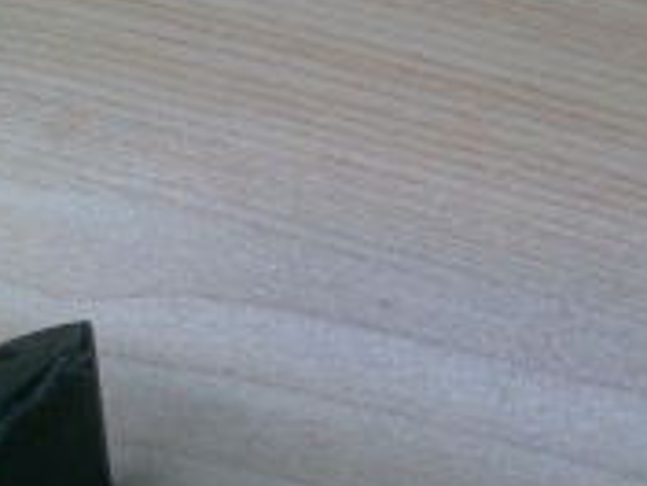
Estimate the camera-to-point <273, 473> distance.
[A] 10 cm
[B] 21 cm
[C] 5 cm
A
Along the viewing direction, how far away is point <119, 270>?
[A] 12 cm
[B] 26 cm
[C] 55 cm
A
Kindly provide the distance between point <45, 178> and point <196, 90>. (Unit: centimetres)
3 cm
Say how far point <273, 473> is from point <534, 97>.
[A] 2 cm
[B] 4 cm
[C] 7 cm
C
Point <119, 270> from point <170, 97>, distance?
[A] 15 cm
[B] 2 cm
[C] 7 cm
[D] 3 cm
D
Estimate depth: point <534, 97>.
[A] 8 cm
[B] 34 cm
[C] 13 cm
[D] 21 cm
C
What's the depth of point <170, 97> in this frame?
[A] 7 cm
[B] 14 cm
B
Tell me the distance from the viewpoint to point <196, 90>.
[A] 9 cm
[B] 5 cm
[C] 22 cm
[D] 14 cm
D
